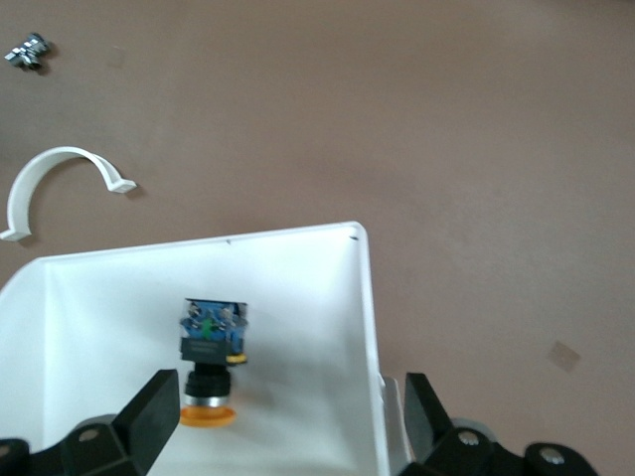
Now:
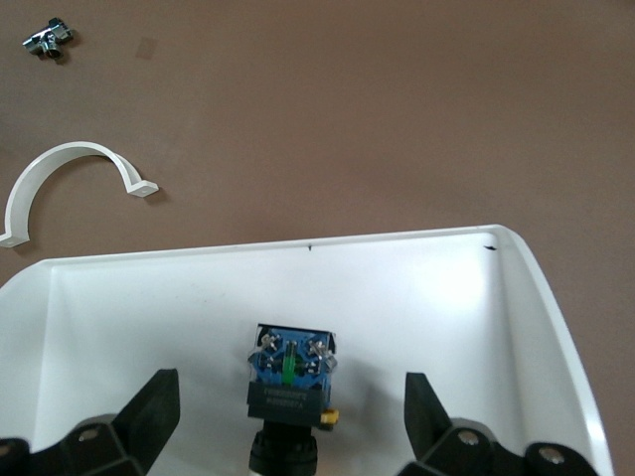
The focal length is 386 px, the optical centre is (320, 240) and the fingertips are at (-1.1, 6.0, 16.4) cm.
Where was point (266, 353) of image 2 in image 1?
[192, 318]
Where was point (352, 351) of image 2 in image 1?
[259, 313]
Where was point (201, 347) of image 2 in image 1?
[157, 317]
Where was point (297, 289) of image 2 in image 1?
[220, 272]
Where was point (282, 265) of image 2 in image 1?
[210, 256]
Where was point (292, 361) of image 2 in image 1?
[208, 322]
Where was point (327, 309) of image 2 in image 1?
[241, 285]
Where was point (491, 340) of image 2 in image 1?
[347, 306]
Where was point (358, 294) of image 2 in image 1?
[263, 274]
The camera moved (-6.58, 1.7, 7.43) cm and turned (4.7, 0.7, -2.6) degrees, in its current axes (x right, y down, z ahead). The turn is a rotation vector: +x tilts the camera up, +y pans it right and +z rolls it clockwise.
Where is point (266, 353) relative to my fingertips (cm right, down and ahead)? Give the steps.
In image 1: (192, 318)
Lens distortion: small
Without the rotation = (192, 318) rotated by (-4.7, -0.7, 2.6) degrees = (180, 346)
Shift in x = 180 - 266 = -86 px
Pixels from centre = 180 - 320 = -140 px
Depth = (focal length * move right - pixels from centre * move ahead) / shift = (386 * (-6.58) - (-140) * 7.43) / (-86) = (-2539.88 - (-1040.2)) / (-86) = -1499.68 / (-86) = 17.4 cm
Right of the camera = (x - centre x) * depth / focal length = (266 - 320) * 17.4 / 386 = -2.4 cm
Down from the camera = (y - centre y) * depth / focal length = (353 - 240) * 17.4 / 386 = 5.1 cm
Offset = (right, down, depth) - fingertips = (-2.4, 5.1, 17.4) - (-1.1, 6.0, 16.4) = (-1.3, -0.9, 1.0) cm
Would closing now pinch that exact spot? maybe
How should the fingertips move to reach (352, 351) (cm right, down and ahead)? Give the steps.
In image 1: (259, 313)
Lens distortion: small
Without the rotation = (259, 313) rotated by (-4.7, -0.7, 2.6) degrees = (249, 344)
Shift in x = 249 - 352 = -103 px
Pixels from centre = 249 - 320 = -71 px
Depth = (focal length * move right - pixels from centre * move ahead) / shift = (386 * (-6.58) - (-71) * 7.43) / (-103) = (-2539.88 - (-527.53)) / (-103) = -2012.35 / (-103) = 19.5 cm
Right of the camera = (x - centre x) * depth / focal length = (352 - 320) * 19.5 / 386 = 1.6 cm
Down from the camera = (y - centre y) * depth / focal length = (351 - 240) * 19.5 / 386 = 5.6 cm
Offset = (right, down, depth) - fingertips = (1.6, 5.6, 19.5) - (-1.1, 6.0, 16.4) = (2.7, -0.4, 3.1) cm
Would closing now pinch that exact spot? no
